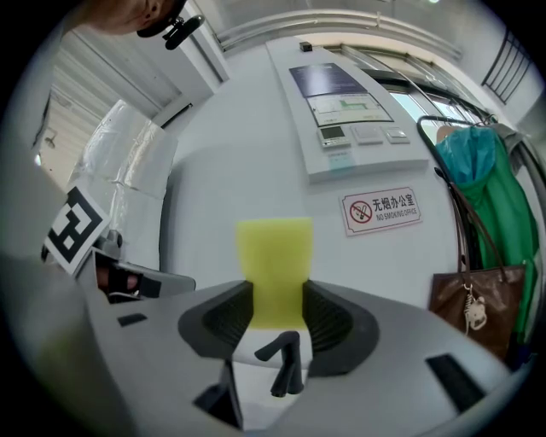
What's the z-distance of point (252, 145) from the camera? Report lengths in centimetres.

47.5 cm

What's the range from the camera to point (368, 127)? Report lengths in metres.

0.316 m

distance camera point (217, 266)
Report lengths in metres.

0.388 m

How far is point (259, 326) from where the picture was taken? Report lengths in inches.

4.0 in

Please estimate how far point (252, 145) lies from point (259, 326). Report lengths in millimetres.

551 mm

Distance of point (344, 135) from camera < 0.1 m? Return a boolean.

false

